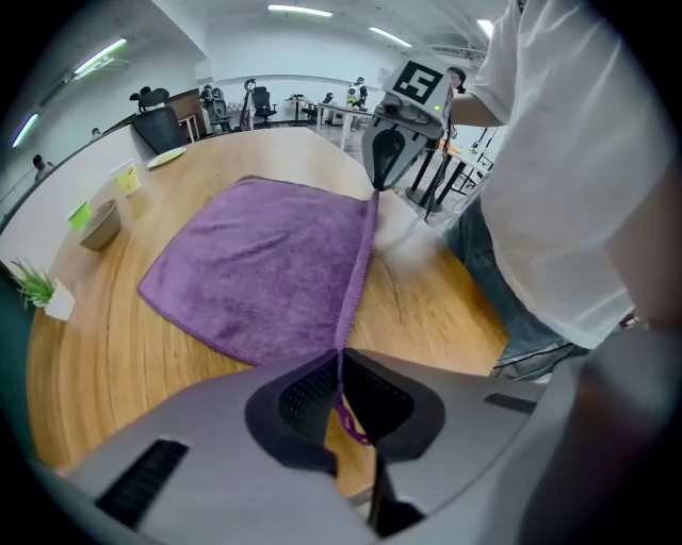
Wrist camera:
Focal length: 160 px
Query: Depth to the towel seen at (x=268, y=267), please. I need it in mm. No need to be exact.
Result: 168 millimetres
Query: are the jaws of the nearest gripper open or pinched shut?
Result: they're pinched shut on the edge of the purple fabric.
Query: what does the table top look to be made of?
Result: it looks like it's made of wood.
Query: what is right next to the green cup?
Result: a brown bowl is right next to the green cup.
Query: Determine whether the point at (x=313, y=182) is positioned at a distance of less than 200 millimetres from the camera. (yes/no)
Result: No
